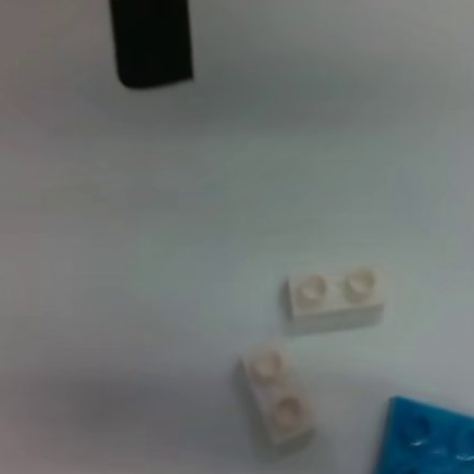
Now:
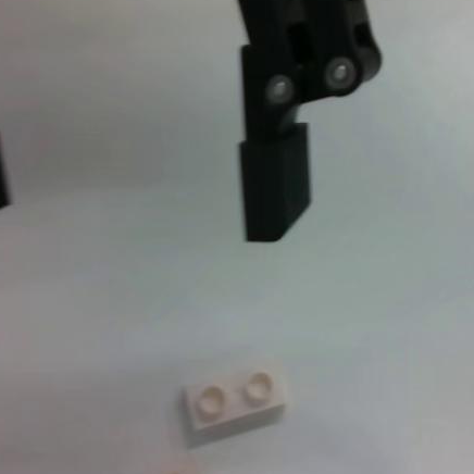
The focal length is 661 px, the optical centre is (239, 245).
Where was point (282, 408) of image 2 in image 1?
[381, 308]
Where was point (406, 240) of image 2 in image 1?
out of view
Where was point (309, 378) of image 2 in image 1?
[411, 287]
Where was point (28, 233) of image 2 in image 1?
[158, 123]
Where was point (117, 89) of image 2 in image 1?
[254, 2]
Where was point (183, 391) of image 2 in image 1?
[286, 279]
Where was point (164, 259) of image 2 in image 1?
[281, 160]
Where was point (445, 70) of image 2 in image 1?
out of view
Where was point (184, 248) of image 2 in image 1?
[301, 152]
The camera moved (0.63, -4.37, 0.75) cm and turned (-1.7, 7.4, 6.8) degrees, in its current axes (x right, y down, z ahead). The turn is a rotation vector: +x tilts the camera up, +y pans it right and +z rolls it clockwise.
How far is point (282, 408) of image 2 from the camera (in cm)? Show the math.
Same point in image 1: (381, 308)
Lens distortion: small
Without the rotation = (381, 308) rotated by (1.7, -7.4, -6.8) degrees = (299, 275)
Parallax in y = 275 - 408 = -133 px
Pixels from centre = 275 - 245 = 30 px
Depth = (focal length * move down - pixels from centre * move ahead) / parallax = (661 * (-4.37) - 30 * 0.75) / (-133) = (-2888.57 - 22.5) / (-133) = -2911.07 / (-133) = 21.9 cm
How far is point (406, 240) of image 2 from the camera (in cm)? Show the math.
Same point in image 1: out of view, so can't triangulate
Depth ~ 24.2 cm
